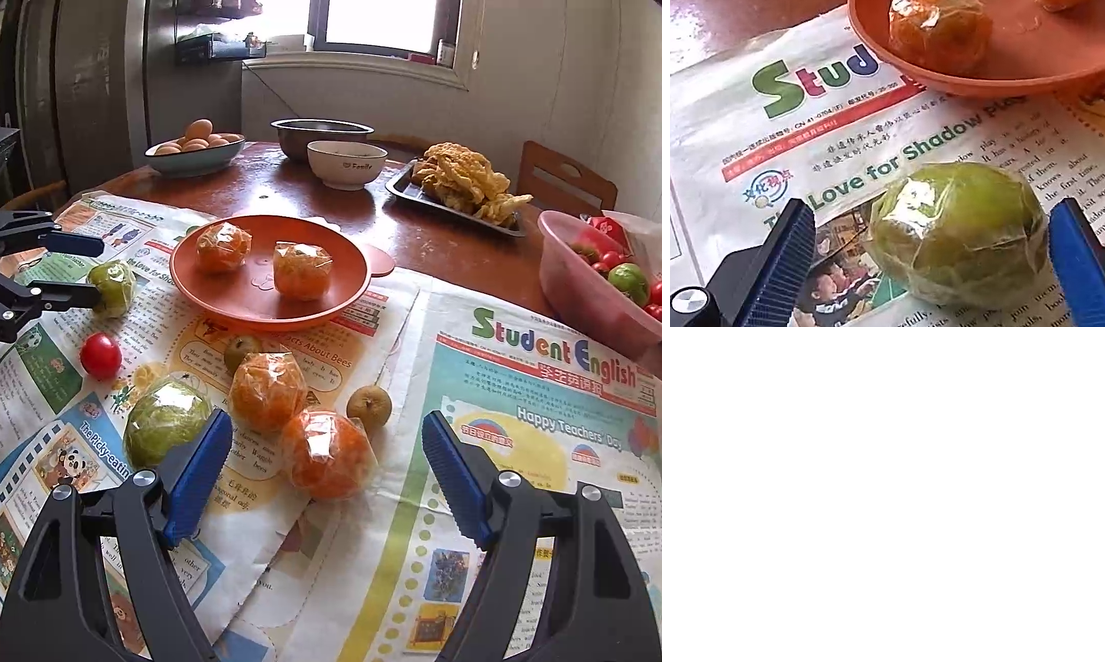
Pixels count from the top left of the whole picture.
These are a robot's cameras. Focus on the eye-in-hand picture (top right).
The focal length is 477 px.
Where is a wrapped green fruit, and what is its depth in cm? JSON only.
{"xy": [959, 236], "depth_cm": 11.4}
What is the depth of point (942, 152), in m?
0.176
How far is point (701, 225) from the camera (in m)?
0.158
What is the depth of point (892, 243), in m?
0.122
